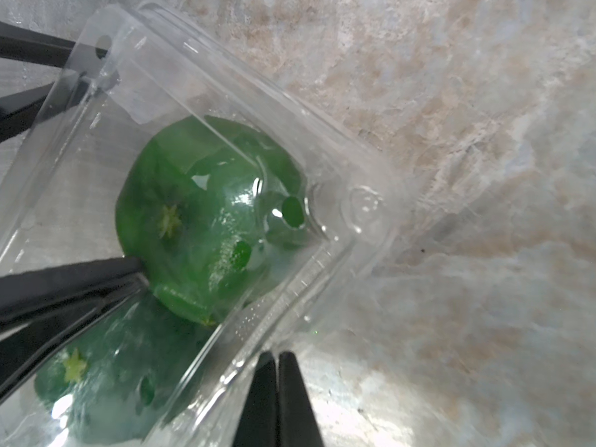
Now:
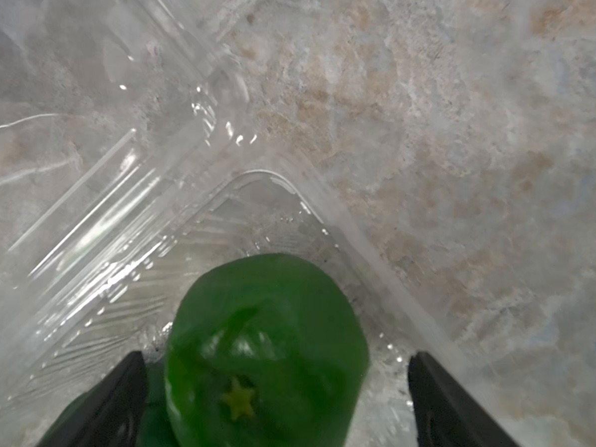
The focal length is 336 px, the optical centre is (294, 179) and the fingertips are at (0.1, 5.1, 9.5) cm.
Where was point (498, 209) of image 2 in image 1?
[442, 54]
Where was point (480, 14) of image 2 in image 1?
out of view
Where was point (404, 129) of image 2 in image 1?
[339, 19]
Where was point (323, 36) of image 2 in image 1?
out of view
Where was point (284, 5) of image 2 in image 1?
out of view
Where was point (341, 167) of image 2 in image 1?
[290, 73]
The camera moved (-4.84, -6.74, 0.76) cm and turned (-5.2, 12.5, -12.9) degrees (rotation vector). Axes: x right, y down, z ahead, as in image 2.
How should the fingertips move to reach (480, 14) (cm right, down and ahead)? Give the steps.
Match in image 1: out of view, so can't triangulate
Estimated depth ≈ 15.7 cm
Right of the camera ≈ 8.7 cm
Down from the camera ≈ -7.2 cm
Offset = (right, down, depth) - fingertips = (8.7, -7.2, 15.7) - (0.1, 5.1, 9.5) = (8.6, -12.3, 6.2) cm
Would closing now pinch that exact spot? no
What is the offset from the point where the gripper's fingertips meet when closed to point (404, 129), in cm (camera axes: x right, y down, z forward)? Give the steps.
Match in image 1: (339, 19)
Lens distortion: small
Without the rotation = (339, 19) rotated by (5.2, -12.5, 12.9) degrees = (305, -10)
Disparity in y = -10 - 129 = -139 px
Pixels from centre = -10 - 179 = -189 px
Depth = (focal length * move down - pixels from centre * move ahead) / disparity = (336 * (-6.74) - (-189) * 0.76) / (-139) = (-2264.64 - (-143.64)) / (-139) = -2121 / (-139) = 15.3 cm
Right of the camera ≈ 5.0 cm
Down from the camera ≈ -2.1 cm
Offset = (right, down, depth) - fingertips = (5.0, -2.1, 15.3) - (0.1, 5.1, 9.5) = (4.9, -7.2, 5.8) cm
Would closing now pinch that exact spot? no
